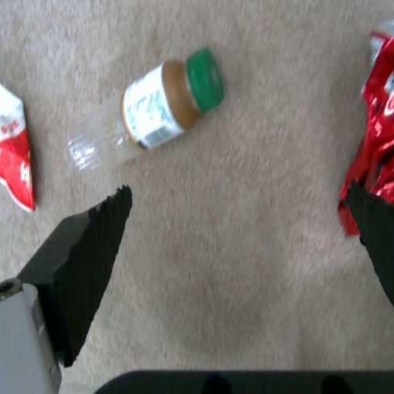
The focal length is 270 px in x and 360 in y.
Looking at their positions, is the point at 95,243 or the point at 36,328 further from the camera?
the point at 95,243

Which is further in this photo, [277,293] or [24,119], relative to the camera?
[24,119]

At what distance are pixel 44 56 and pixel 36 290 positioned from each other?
354mm

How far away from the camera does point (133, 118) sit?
250 millimetres

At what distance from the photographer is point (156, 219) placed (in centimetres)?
31.4

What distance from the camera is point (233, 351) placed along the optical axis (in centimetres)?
29.3

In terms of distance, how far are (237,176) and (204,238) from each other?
0.063 m

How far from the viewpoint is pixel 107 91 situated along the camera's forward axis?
0.321 m

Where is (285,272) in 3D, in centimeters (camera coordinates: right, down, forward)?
(8.7, 5.6, 25.7)

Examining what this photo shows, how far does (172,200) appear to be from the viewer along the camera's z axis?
30.2 centimetres

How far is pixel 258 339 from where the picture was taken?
27.8 centimetres

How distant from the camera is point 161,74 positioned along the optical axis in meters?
0.236

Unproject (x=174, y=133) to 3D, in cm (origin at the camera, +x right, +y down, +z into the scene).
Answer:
(-2.1, -4.5, 25.5)

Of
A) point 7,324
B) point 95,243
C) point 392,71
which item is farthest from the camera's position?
point 392,71

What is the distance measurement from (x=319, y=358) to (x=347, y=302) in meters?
0.052

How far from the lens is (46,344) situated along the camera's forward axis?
0.073m

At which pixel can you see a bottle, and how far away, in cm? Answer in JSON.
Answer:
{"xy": [159, 110], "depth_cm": 23.9}

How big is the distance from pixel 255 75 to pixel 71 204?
0.269 meters
